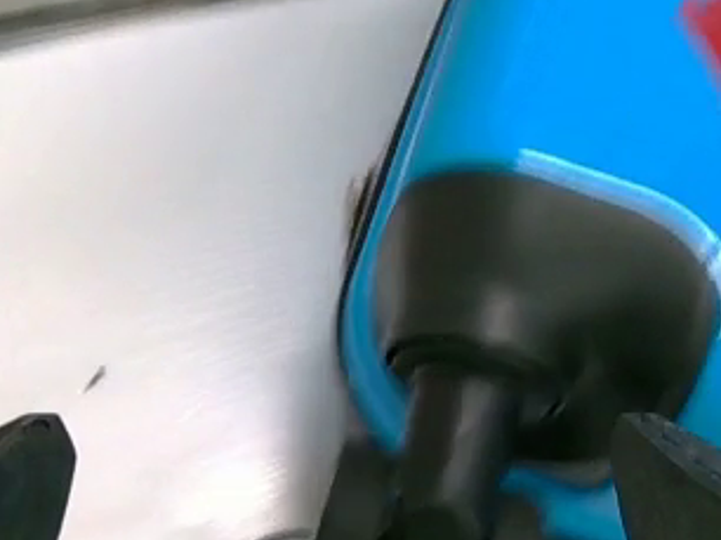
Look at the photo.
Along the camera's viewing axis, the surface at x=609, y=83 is 219 millimetres out.
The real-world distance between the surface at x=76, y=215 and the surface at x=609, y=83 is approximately 288 millimetres.
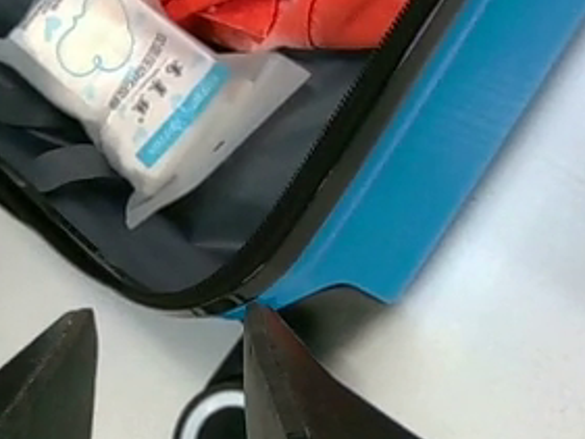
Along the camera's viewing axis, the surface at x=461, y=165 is 327 millimetres out.
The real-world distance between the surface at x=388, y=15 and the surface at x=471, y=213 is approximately 91 millimetres.
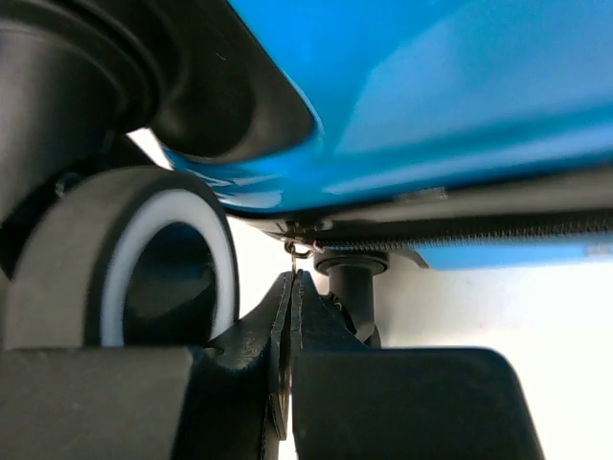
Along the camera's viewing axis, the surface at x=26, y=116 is 91 millimetres out.
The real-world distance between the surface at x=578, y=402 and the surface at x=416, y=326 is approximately 81 millimetres.
